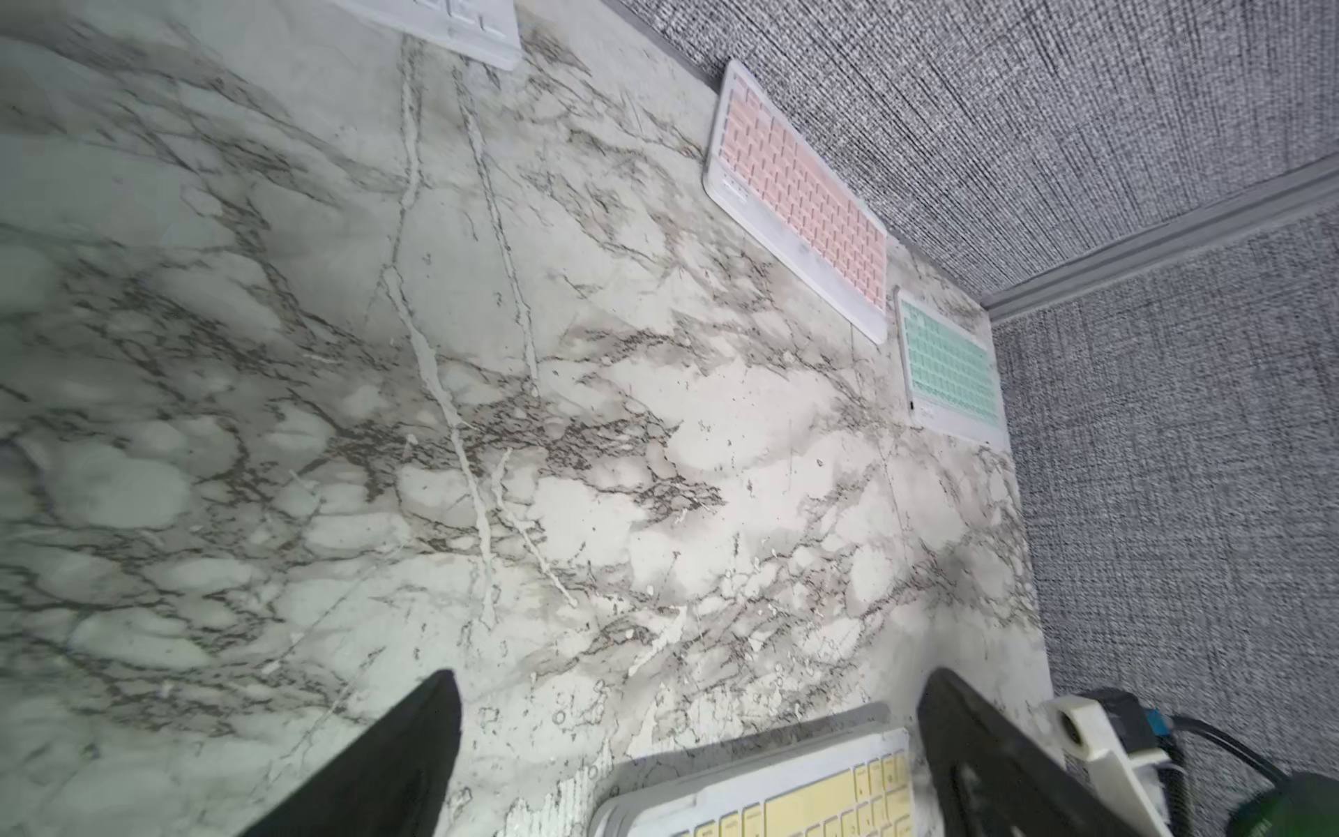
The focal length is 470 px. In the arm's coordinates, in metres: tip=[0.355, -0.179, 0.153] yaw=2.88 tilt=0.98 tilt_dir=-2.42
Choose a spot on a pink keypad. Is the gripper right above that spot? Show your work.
Pink keypad: at (764, 152)
Going straight down, the gripper lands at: (474, 632)
Gap right in the image ≈ 0.197 m
Gap up in the image ≈ 0.356 m
Image right, in the arm's axes = (cos(yaw), sin(yaw)) = (cos(2.88), sin(2.88)) = (-0.966, 0.259)
Image up, in the arm's axes = (-sin(yaw), cos(yaw)) = (-0.259, -0.966)
Move = gap right · image right + gap up · image up = 0.197 · (-0.966, 0.259) + 0.356 · (-0.259, -0.966) = (-0.283, -0.293) m
New position = tip + move = (0.355, -0.179) + (-0.283, -0.293) = (0.072, -0.472) m
Distance to move = √((-0.283)² + (-0.293)²) = 0.407 m
Lined up (within 0.02 m)? 0.407 ≥ 0.02, so no
